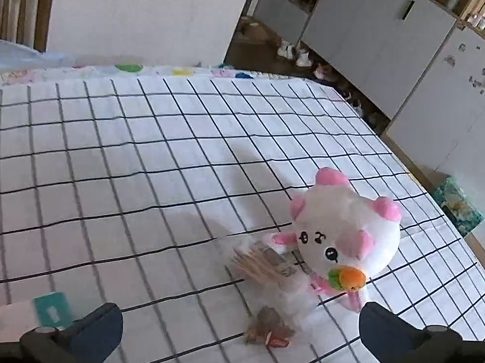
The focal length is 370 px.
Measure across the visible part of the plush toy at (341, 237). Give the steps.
Physical size ≈ 10.9 cm
Edge pixels: (289, 208), (387, 264)
Size in the image = √((387 − 289)² + (264 − 208)²) = 113 px
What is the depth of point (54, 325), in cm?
22.4
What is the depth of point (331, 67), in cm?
247.2
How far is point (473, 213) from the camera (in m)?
1.74
